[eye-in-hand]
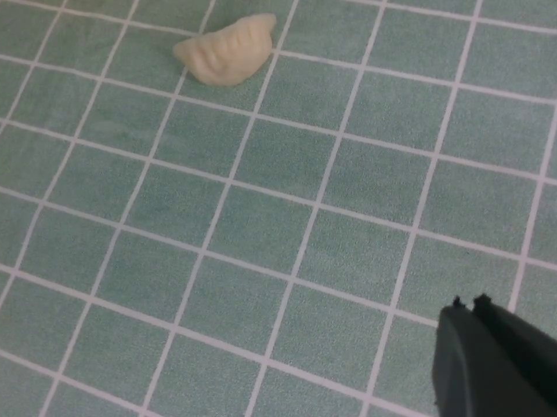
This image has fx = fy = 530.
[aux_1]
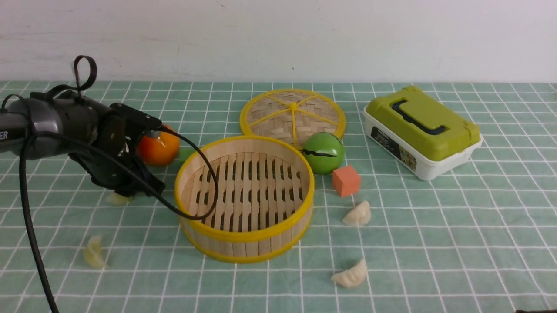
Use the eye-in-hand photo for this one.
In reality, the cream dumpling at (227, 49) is 0.030 meters wide.
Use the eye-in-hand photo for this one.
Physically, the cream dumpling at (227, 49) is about 0.050 meters in length.
